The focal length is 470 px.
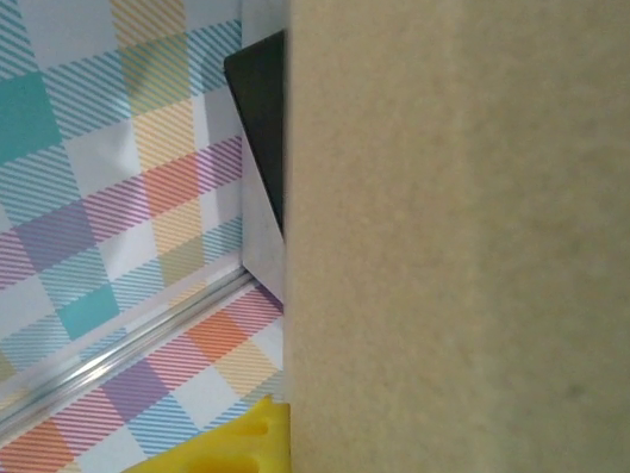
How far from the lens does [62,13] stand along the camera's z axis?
45.2cm

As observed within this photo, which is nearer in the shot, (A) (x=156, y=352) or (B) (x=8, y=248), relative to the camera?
(B) (x=8, y=248)

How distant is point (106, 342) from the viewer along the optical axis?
0.797m

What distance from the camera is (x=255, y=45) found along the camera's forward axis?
50.3 centimetres

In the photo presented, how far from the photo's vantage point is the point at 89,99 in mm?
524

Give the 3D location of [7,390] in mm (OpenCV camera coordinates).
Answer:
(-482, 241, 693)

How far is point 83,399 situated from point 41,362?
103mm

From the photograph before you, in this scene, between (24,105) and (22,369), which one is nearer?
(24,105)

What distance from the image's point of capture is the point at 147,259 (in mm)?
749

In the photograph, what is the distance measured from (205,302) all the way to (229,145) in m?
0.335

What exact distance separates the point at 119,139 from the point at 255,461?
0.588 m

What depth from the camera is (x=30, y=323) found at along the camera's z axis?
649 millimetres

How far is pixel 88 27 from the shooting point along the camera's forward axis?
479 millimetres

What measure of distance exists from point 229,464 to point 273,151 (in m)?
0.511

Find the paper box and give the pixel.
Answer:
(472, 263)

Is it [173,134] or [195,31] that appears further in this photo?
[173,134]

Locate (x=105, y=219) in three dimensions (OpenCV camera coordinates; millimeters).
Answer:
(-294, -23, 640)

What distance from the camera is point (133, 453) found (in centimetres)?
71.6
